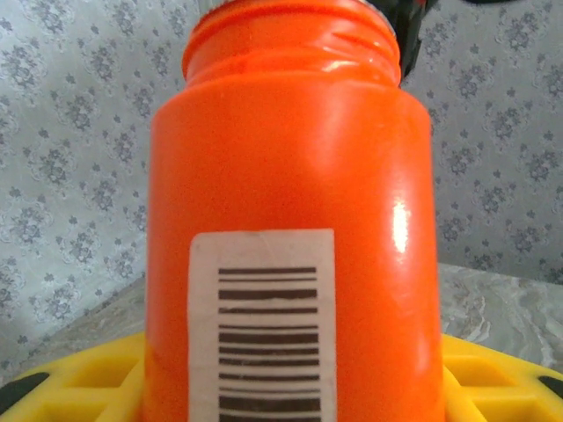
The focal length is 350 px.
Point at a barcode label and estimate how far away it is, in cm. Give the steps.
Pixel: (262, 330)
Edges: (188, 326), (334, 325)
Size in the image = √((334 - 188)² + (326 - 325)²) = 146 px
True size ≈ 2.1 cm
Depth = focal length · true size / size in the image = 350 · 2.1 / 146 = 5.0 cm
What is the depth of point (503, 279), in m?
0.54
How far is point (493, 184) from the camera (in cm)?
58.0
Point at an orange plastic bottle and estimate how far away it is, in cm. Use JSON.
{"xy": [290, 154], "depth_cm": 5.1}
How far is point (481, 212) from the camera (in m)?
0.60
